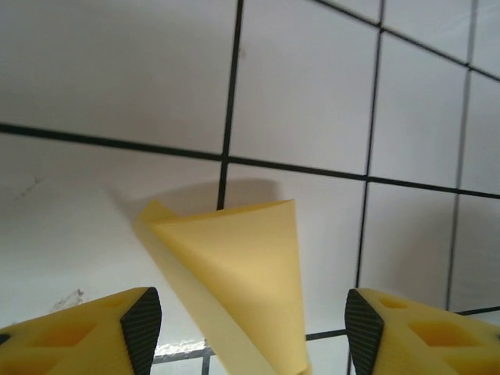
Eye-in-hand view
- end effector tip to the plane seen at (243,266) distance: 59 millimetres
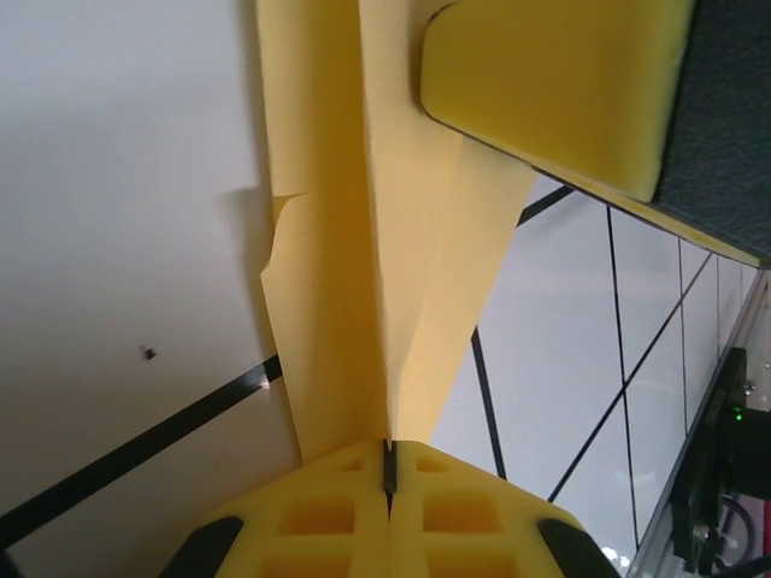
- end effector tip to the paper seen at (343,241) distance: 45 millimetres
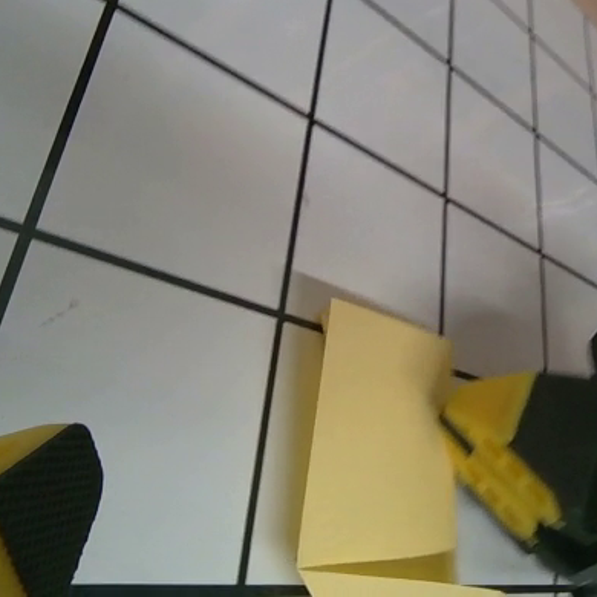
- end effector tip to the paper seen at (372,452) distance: 163 millimetres
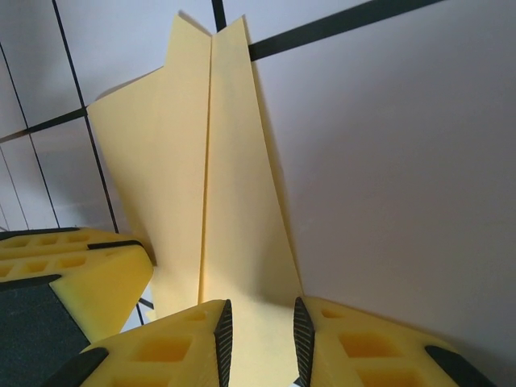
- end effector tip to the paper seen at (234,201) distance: 35 millimetres
